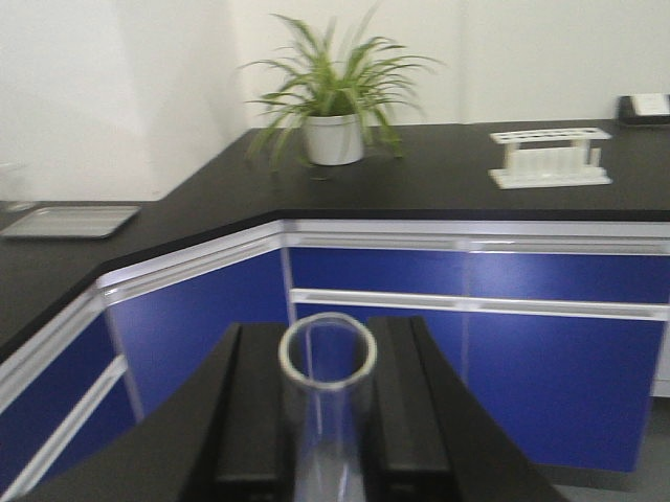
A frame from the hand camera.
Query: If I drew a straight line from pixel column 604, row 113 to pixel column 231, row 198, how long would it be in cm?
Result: 116.9
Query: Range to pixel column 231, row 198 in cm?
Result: 114.4
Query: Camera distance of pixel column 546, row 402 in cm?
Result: 118.5
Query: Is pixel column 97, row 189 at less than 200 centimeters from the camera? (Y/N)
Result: Y
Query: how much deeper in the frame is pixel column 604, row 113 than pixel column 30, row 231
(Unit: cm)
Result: 55.1
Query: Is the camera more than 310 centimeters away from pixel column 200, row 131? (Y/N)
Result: N
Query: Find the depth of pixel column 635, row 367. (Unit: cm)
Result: 110.7
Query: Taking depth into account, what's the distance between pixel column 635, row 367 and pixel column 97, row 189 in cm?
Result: 123.2
